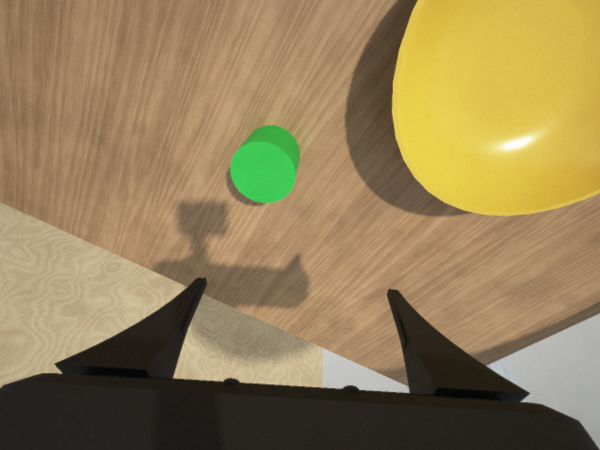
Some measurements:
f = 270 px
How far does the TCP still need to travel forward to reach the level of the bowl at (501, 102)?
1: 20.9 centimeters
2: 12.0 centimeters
2: 12.0 centimeters
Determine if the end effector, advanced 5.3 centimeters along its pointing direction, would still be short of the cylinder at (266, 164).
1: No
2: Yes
2: Yes
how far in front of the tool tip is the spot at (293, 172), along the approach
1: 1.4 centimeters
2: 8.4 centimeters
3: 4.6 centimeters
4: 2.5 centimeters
2: 8.4 centimeters
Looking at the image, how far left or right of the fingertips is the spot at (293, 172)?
Left: 0.6 centimeters
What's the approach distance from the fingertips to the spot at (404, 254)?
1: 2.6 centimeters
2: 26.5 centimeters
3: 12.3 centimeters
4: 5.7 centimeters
3: 12.3 centimeters
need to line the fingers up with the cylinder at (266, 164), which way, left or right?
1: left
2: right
1: left
